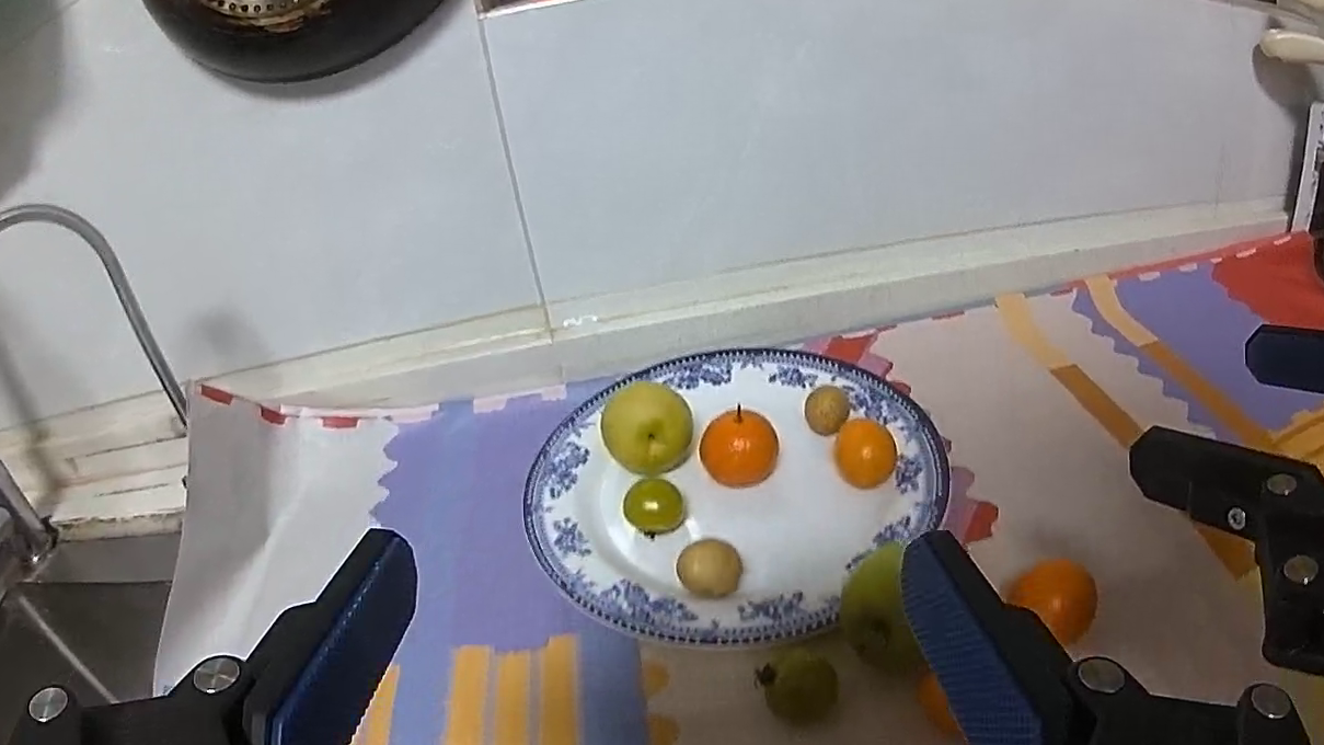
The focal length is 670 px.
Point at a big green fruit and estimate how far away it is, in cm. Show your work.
Pixel: (644, 423)
Opposite edges: (614, 394), (682, 461)
Size in the image = sqrt((682 - 614)^2 + (461 - 394)^2) = 95 px
Real size: about 5.0 cm
Distance = focal length * real size / size in the image = 670 * 5.0 / 95 = 35.3 cm
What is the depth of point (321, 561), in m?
0.337
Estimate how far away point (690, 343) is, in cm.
43.7
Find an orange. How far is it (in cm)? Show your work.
Pixel: (741, 448)
Opposite edges: (722, 413), (757, 484)
Size in the image = sqrt((757 - 722)^2 + (484 - 413)^2) = 79 px
Real size: about 4.1 cm
Distance = focal length * real size / size in the image = 670 * 4.1 / 79 = 34.8 cm
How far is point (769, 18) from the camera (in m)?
0.350
